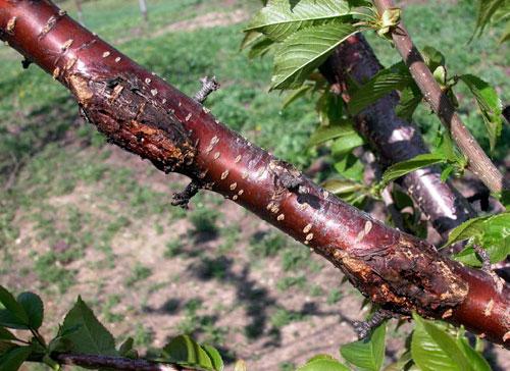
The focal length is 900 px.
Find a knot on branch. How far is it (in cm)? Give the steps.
Position in the image: (134, 119)
Endpoints: (67, 74), (192, 162)
Size in pixels = √((192 − 67)² + (162 − 74)²) = 153 px
Real size ≈ 8.5 cm
Distance from the camera = focal length × real size ÷ size in pixels = 900 × 8.5 ÷ 153 = 50.0 cm
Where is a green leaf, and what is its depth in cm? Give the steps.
Position in the image: (306, 53)
Endpoints: (271, 82), (350, 24)
Size in pixels = √((350 − 271)² + (82 − 24)²) = 98 px
Real size ≈ 6.2 cm
Distance from the camera = focal length × real size ÷ size in pixels = 900 × 6.2 ÷ 98 = 56.9 cm
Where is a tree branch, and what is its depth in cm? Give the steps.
Position in the image: (396, 136)
Endpoints: (337, 48), (453, 227)
Size in pixels = √((453 − 337)² + (227 − 48)²) = 213 px
Real size ≈ 18.8 cm
Distance from the camera = focal length × real size ÷ size in pixels = 900 × 18.8 ÷ 213 = 79.4 cm
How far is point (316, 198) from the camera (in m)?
0.540
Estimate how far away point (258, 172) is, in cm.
53.6
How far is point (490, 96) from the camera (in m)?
0.589
